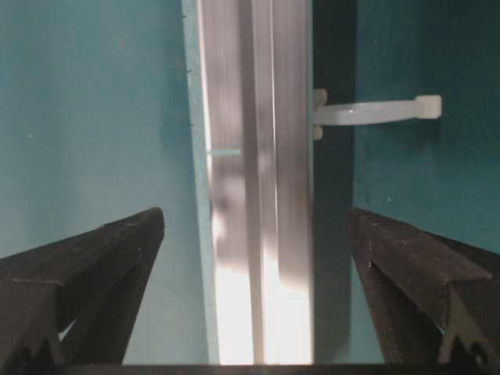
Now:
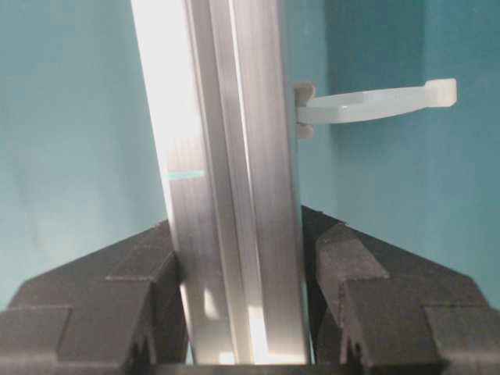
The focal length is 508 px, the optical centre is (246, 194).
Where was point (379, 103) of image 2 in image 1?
moved
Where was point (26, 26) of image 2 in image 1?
out of view
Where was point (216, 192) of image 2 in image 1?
moved
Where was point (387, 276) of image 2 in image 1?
on the gripper
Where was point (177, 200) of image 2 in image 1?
moved
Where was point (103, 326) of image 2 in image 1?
on the gripper
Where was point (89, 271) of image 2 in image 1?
on the gripper
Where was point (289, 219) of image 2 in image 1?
moved
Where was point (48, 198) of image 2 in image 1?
out of view
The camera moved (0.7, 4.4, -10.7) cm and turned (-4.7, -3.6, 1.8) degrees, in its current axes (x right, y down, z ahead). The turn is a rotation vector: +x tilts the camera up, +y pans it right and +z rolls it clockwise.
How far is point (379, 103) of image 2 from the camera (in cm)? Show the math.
Match in image 1: it moved, so can't triangulate
Depth by eye ≈ 16.1 cm
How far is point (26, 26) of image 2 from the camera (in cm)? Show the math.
Match in image 1: out of view, so can't triangulate
Depth by eye ≈ 29.7 cm
